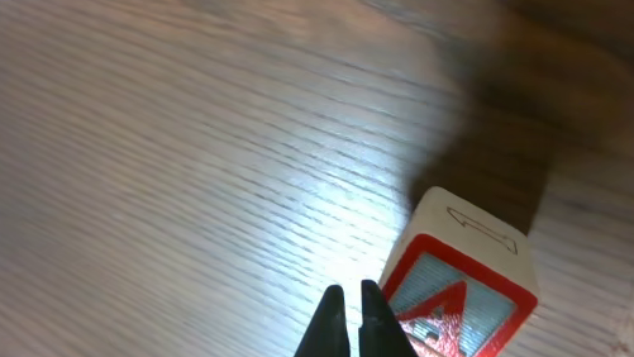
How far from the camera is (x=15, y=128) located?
166 mm

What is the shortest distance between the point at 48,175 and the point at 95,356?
0.286 ft

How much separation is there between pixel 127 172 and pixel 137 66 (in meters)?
0.04

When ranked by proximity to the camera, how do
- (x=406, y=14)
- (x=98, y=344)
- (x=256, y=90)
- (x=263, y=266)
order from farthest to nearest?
(x=98, y=344) > (x=263, y=266) > (x=256, y=90) > (x=406, y=14)

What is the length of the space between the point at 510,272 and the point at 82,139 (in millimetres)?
149

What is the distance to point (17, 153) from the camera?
0.560 feet

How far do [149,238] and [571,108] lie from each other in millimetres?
146

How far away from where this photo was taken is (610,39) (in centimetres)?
8.9

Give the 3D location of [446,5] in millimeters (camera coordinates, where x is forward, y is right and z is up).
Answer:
(99, 32, 43)

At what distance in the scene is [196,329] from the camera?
167 millimetres

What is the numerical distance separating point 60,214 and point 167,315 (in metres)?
0.06

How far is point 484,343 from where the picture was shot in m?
0.09

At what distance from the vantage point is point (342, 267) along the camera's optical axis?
134 mm

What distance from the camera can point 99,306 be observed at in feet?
0.60

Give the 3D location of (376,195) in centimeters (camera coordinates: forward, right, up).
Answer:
(12.1, 1.8, -0.5)

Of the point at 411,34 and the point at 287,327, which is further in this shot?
the point at 287,327

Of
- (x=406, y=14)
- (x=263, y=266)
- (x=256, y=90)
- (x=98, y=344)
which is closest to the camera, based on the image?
(x=406, y=14)

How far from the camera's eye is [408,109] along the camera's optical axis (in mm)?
110

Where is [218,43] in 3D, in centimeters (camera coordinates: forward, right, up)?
(12.4, -2.9, 4.1)

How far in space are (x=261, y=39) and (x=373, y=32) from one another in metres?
0.03

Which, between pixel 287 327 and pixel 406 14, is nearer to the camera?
pixel 406 14

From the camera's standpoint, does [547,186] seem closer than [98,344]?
Yes

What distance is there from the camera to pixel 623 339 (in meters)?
0.11
